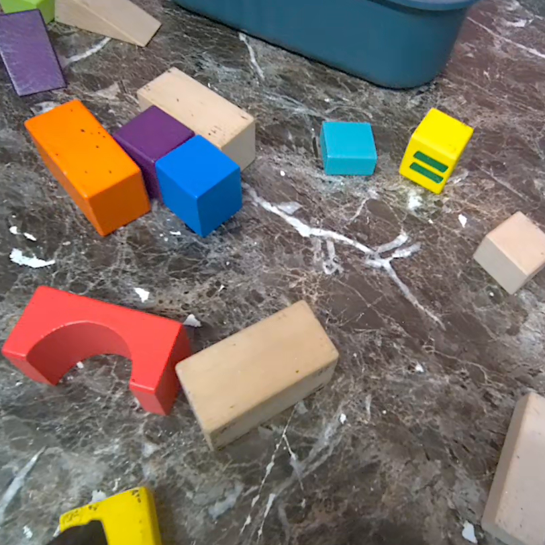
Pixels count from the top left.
> Would sliding the blue cube @ (198,175) a little leftward in the image bring it nearer to the orange block @ (90,164)?
[1] yes
[2] no
1
> Is a small leftward camera yaw a good way to centre the orange block @ (90,164)?
[1] yes
[2] no
1
